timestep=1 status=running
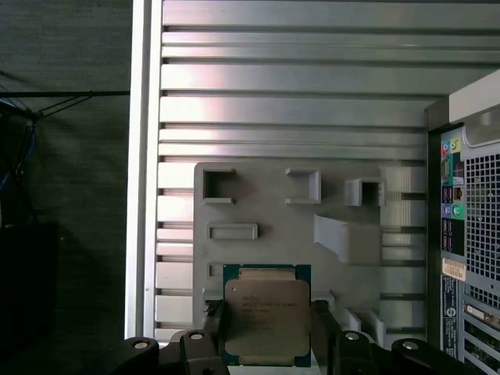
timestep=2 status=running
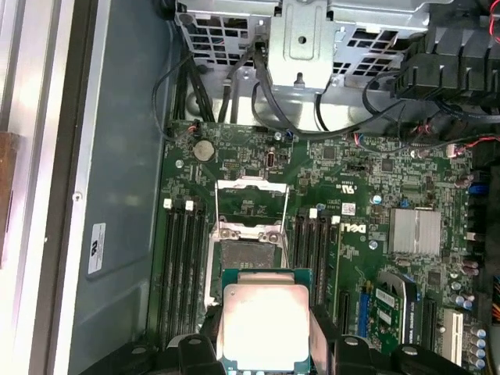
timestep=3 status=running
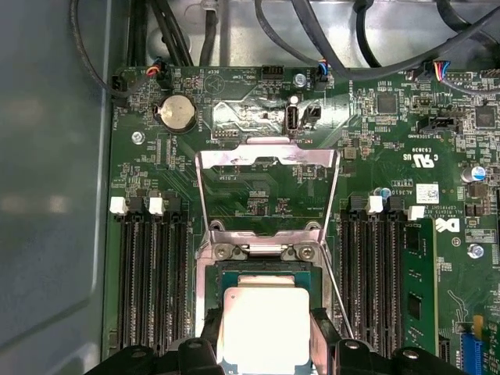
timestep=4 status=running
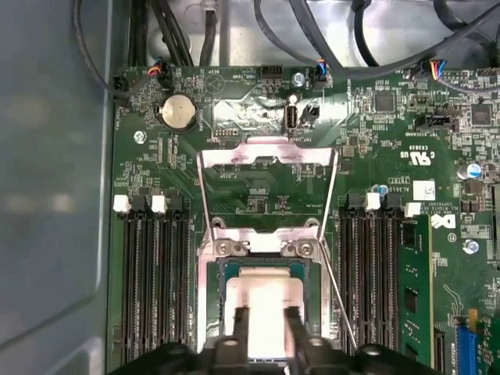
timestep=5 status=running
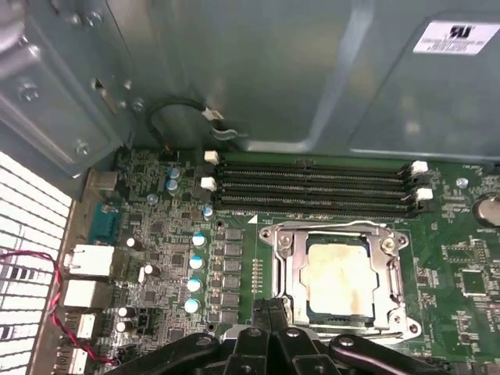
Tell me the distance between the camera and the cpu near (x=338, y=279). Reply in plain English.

That's 0.195m.

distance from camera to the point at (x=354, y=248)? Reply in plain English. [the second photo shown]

Its depth is about 0.299m.

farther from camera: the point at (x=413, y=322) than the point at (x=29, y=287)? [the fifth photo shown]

Yes.

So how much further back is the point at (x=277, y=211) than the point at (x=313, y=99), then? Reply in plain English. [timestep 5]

It's 0.035m deeper.

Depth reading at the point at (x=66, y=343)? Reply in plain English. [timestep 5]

0.172m from the camera.

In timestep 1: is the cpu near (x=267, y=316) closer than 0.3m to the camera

Yes.

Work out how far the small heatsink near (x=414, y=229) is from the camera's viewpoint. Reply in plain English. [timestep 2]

That's 0.289m.

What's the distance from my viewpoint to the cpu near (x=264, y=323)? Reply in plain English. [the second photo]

The cpu near (x=264, y=323) sits about 0.151m away.

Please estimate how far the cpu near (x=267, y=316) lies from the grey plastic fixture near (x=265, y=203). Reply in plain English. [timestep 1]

They're about 0.214m apart.

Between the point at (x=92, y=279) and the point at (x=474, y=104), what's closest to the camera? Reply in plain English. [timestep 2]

The closer one is the point at (x=92, y=279).

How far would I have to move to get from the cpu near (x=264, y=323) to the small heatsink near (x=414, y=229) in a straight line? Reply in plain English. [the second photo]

About 0.204m.

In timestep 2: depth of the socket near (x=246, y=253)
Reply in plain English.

I'd say 0.295m.

